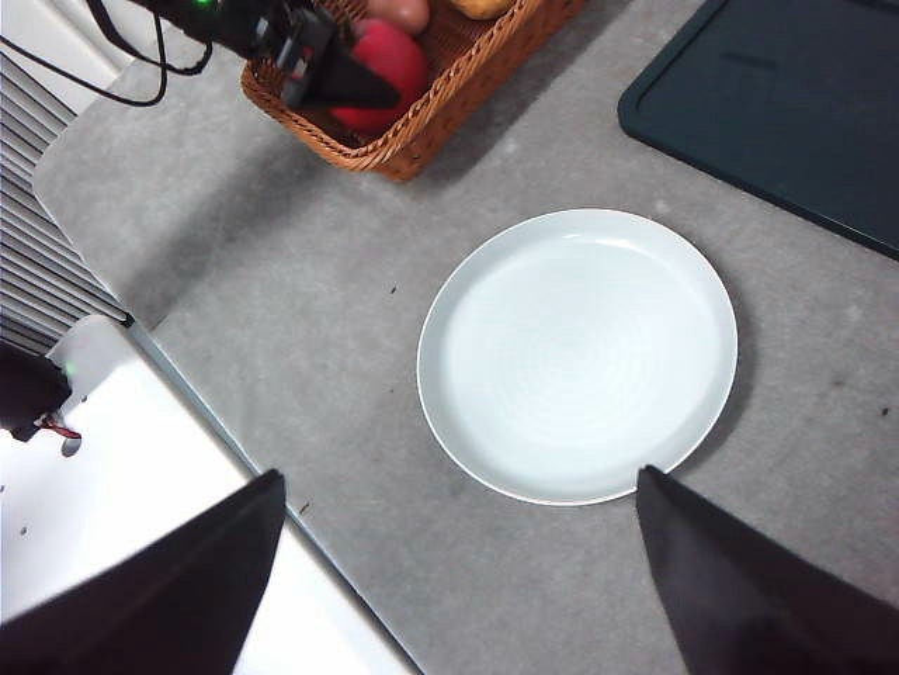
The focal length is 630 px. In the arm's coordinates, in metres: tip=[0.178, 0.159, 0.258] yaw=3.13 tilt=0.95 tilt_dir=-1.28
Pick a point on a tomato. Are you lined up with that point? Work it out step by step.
Tomato: pixel (381, 63)
Spot straight below the gripper: (637, 618)
Error right in the image ≈ -0.120 m
Error up in the image ≈ 0.353 m
Image right, in the arm's axes = (cos(yaw), sin(yaw)) = (cos(3.13), sin(3.13)) = (-1.000, 0.012)
Image up, in the arm's axes = (-sin(yaw), cos(yaw)) = (-0.012, -1.000)
Move = error right × image right + error up × image up = -0.120 × (-1.000, 0.012) + 0.353 × (-0.012, -1.000) = (0.116, -0.354) m
Goal = tip + move = (0.178, 0.159) + (0.116, -0.354) = (0.294, -0.195) m
Distance to move = √(0.116² + (-0.354)²) = 0.373 m
Lined up (within 0.02 m)? 0.373 ≥ 0.02, so no
